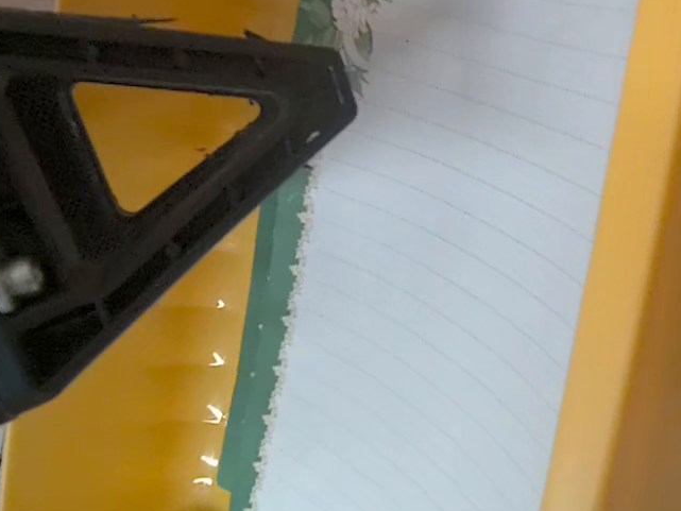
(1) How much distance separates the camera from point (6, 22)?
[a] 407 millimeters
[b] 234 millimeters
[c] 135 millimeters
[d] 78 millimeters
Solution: c
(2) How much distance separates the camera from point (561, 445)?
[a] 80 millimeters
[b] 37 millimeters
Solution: a
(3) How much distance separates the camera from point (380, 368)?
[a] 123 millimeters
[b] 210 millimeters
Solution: b
